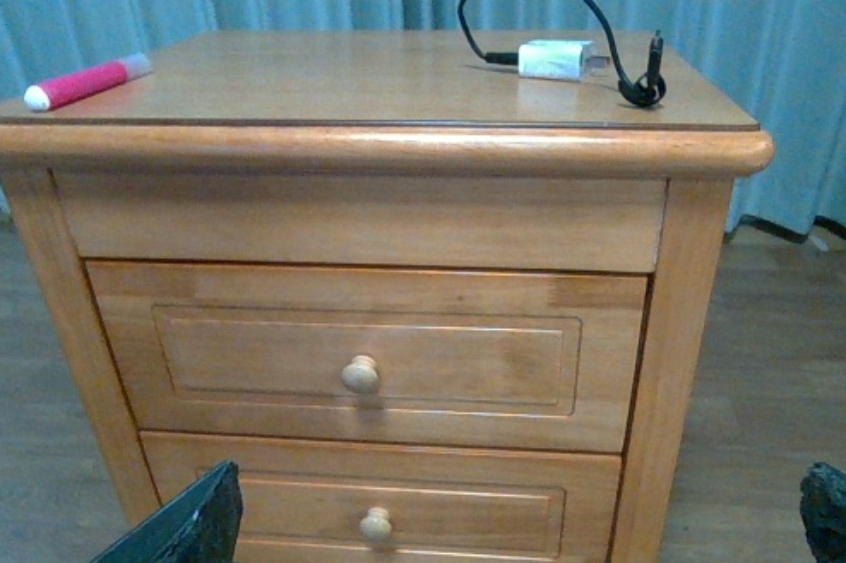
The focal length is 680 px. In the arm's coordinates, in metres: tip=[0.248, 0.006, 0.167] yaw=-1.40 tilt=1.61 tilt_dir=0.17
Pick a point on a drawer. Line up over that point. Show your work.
Drawer: at (247, 356)
Spot straight below the gripper: below the image
Offset right in the image: about -0.158 m
Offset up in the image: about 0.337 m
Image right, in the arm's axes = (cos(yaw), sin(yaw)) = (cos(-1.40), sin(-1.40)) = (0.170, -0.985)
Image up, in the arm's axes = (-sin(yaw), cos(yaw)) = (0.985, 0.170)
Move = offset right * image right + offset up * image up = -0.158 * (0.170, -0.985) + 0.337 * (0.985, 0.170) = (0.305, 0.213) m
New position = tip + move = (0.248, 0.006) + (0.305, 0.213) = (0.553, 0.219) m
Length of the move = sqrt(0.305^2 + 0.213^2) = 0.372 m
Lined up already (within 0.02 m)? 0.372 >= 0.02, so no
